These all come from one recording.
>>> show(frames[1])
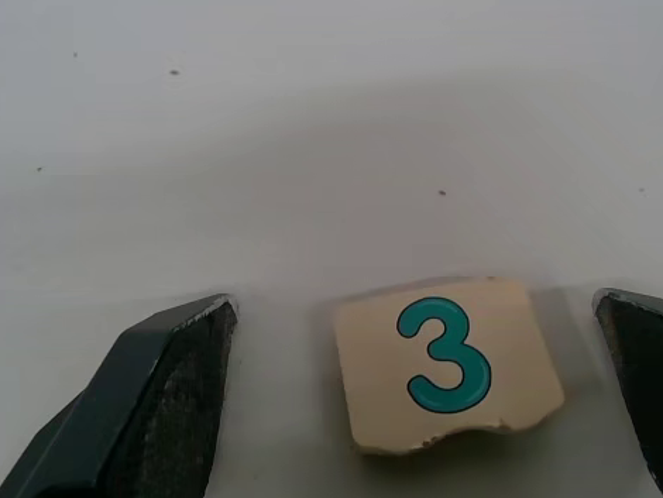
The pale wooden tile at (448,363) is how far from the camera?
9.6 centimeters
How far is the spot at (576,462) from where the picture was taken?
8.8 centimeters
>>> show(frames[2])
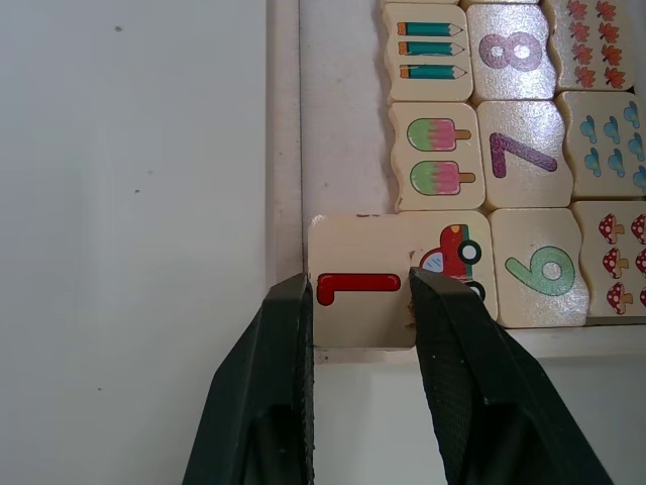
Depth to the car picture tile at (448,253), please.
11.7 centimeters
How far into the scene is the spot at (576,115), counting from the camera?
12.8 centimeters
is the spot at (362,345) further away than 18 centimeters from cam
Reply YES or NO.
NO
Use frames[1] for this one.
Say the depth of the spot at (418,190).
12.0 centimeters
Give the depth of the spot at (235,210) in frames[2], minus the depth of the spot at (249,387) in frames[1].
2.1 centimeters
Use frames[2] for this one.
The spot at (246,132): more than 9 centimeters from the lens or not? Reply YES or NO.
YES
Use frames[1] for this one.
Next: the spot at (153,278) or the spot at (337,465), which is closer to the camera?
the spot at (337,465)
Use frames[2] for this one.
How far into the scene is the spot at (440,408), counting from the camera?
7.7 centimeters
